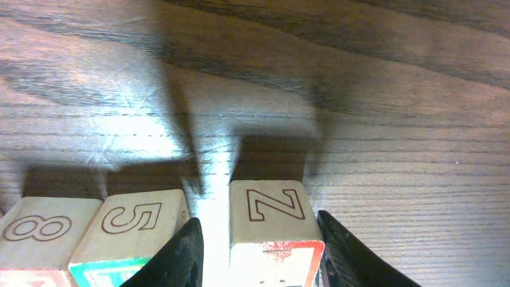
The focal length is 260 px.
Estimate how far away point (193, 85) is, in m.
0.083
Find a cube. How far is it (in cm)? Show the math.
Position in the image: (276, 243)
Edges: (230, 233), (320, 233)
Size in pixels = 320 - 230 = 90 px
Physical size ≈ 2.9 cm
Depth = focal length * physical size / size in pixels = 260 * 2.9 / 90 = 8.4 cm
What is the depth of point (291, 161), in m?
0.101
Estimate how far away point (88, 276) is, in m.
0.077
